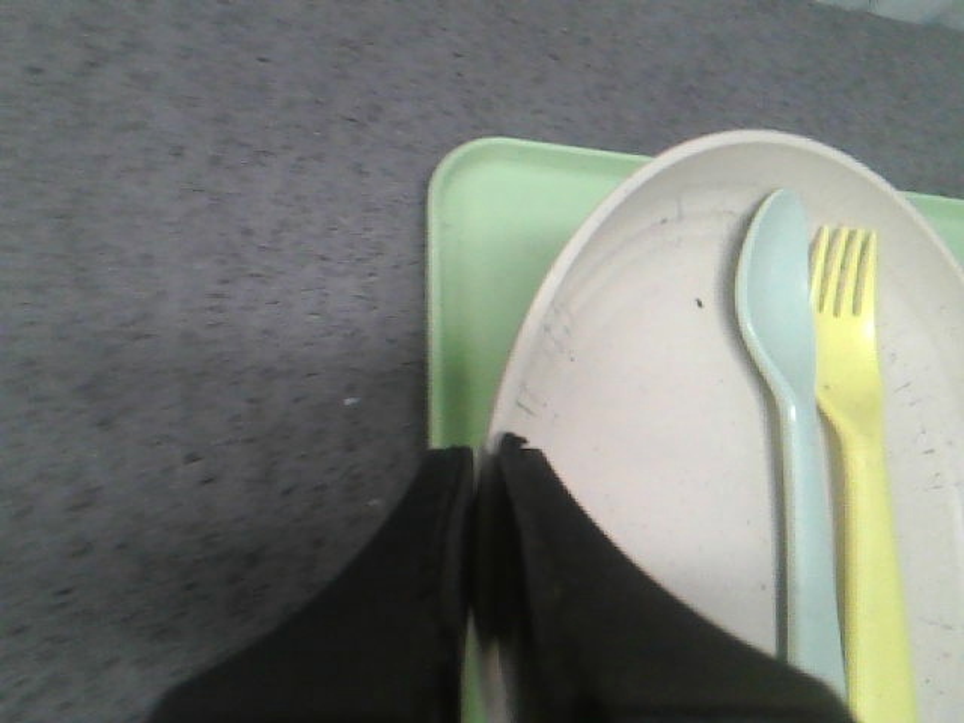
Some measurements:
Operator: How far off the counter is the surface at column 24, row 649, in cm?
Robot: 0.0 cm
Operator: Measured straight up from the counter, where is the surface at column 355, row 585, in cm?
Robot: 16.5 cm
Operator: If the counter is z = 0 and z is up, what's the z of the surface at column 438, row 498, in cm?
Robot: 15.0 cm
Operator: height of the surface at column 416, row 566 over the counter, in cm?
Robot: 16.4 cm
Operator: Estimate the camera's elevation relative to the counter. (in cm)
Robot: 24.8 cm
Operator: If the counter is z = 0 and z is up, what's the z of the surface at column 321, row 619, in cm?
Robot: 17.0 cm
